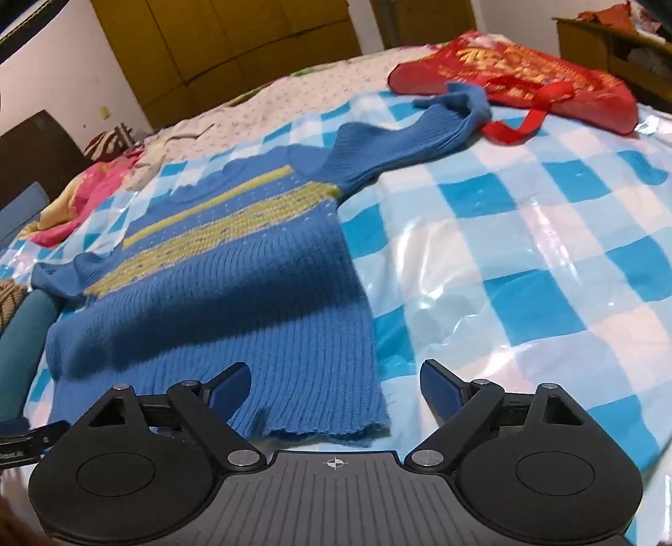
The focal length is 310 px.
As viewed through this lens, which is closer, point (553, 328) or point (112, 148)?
point (553, 328)

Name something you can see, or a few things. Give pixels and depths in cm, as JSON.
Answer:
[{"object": "checked sheet", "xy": [525, 252], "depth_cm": 18.8}, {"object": "red carrier bag", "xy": [525, 80], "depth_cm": 33.2}]

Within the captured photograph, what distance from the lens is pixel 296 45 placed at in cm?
165.1

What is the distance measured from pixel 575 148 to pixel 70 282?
699 millimetres

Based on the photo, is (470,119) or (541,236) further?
(470,119)

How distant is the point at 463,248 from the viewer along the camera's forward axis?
0.205 meters

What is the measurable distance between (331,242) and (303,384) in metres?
0.089

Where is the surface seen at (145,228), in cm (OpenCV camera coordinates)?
(-27.6, -8.8, 38.5)

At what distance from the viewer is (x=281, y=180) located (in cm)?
34.8

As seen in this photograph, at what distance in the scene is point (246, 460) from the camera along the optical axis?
0.180 ft

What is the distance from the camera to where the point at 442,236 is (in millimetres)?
215

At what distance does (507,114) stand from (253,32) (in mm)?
2109

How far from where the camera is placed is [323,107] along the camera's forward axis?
0.577m

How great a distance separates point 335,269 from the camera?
19.7cm

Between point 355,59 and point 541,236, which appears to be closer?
point 541,236

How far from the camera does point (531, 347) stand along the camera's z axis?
134 millimetres

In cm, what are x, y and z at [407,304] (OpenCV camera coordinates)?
(4.4, 0.9, 19.3)

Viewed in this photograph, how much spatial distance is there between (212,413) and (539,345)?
0.487 feet
